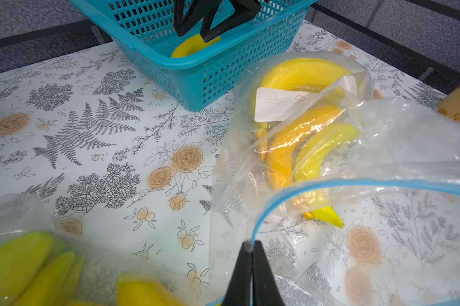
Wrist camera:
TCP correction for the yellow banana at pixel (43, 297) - 14cm to the left, 5cm down
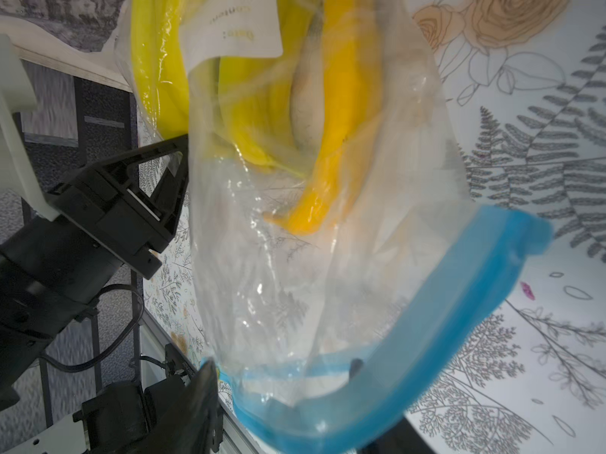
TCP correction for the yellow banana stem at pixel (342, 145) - 4cm to the right, 6cm up
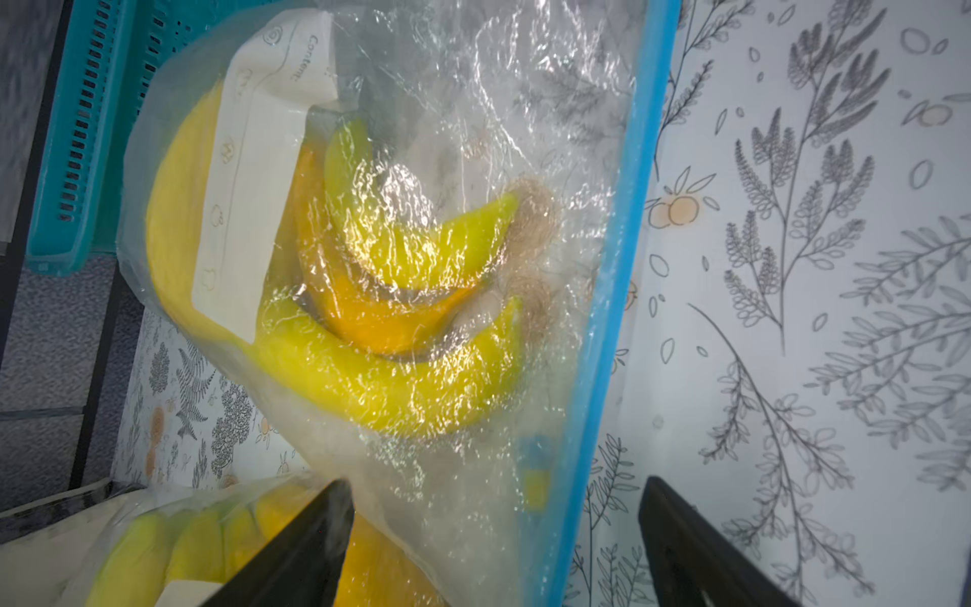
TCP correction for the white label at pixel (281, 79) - 9cm to the left, 10cm up
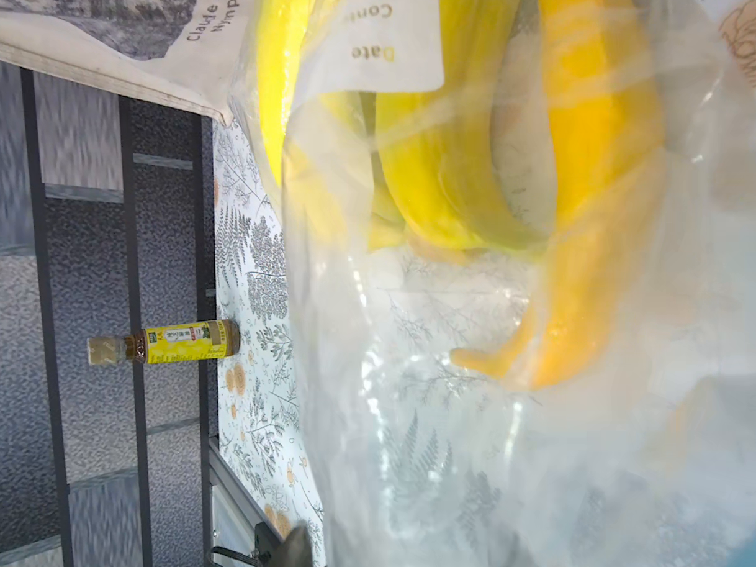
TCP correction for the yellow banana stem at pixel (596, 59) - 7cm to the right, 10cm up
